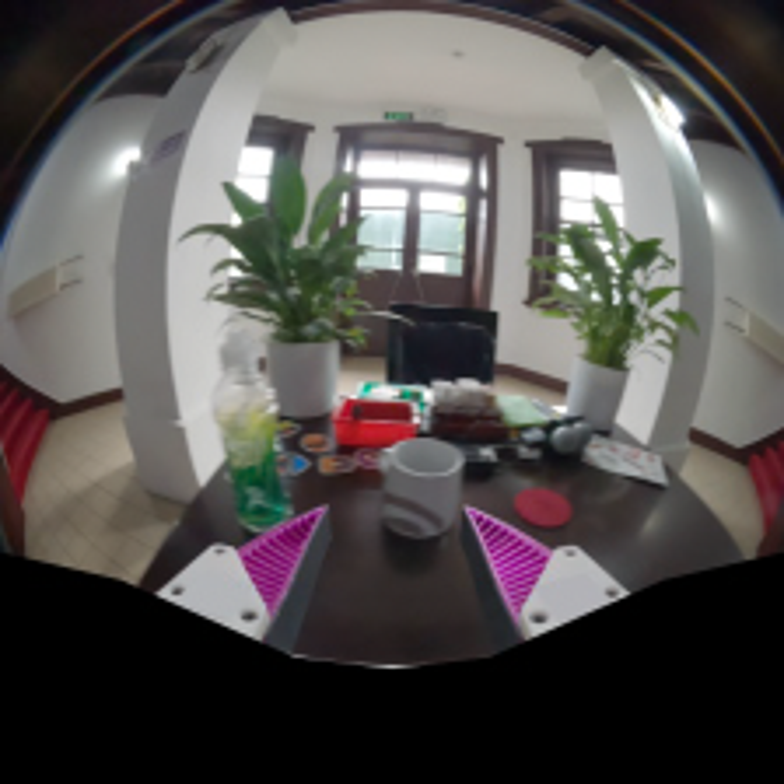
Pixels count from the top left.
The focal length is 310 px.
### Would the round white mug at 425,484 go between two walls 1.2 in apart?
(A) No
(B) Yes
A

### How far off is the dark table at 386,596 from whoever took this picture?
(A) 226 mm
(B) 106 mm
A

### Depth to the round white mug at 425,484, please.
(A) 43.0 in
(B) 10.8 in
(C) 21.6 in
B

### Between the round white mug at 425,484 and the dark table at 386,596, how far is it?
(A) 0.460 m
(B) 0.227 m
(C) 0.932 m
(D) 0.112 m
D

